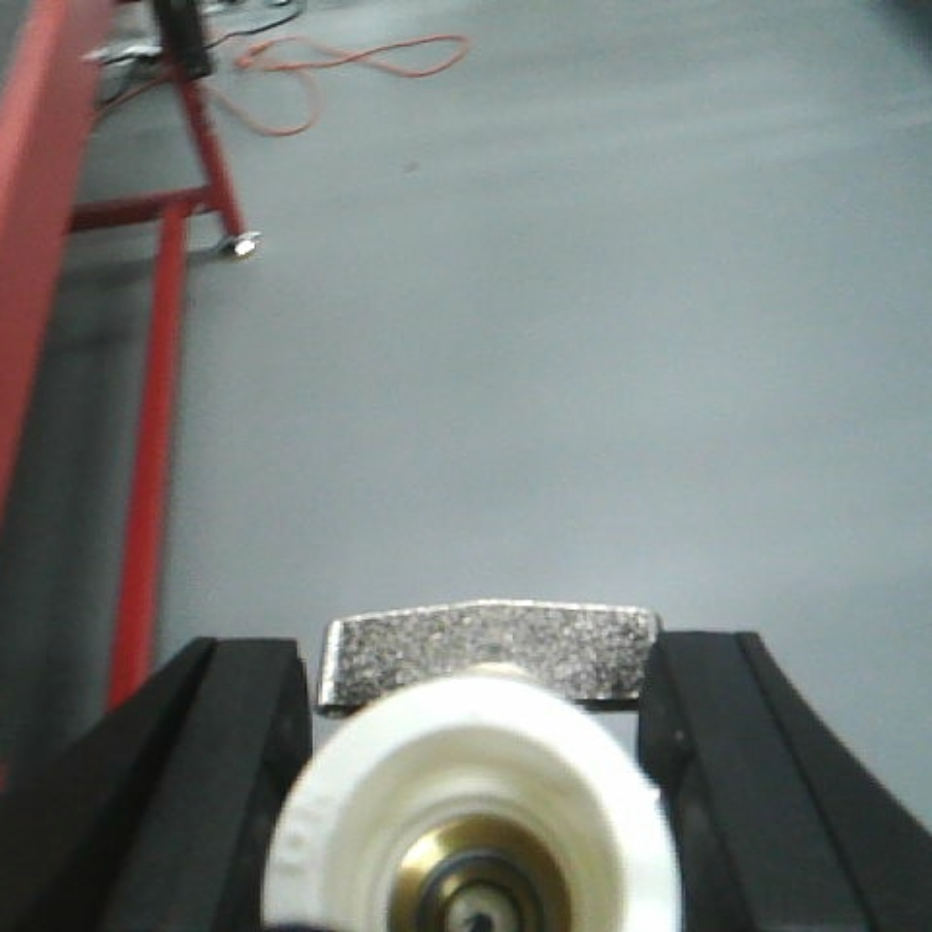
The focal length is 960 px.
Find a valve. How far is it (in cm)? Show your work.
Location: (472, 804)
Edge pixels: (288, 798), (659, 798)
Span in the image = 659 − 288 = 371 px
True span ≈ 4.5 cm
Depth = focal length × true span ÷ span in the image = 960 × 4.5 ÷ 371 = 11.6 cm
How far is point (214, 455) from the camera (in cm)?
154.1
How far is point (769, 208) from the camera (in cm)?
184.0
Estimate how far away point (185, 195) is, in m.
1.76
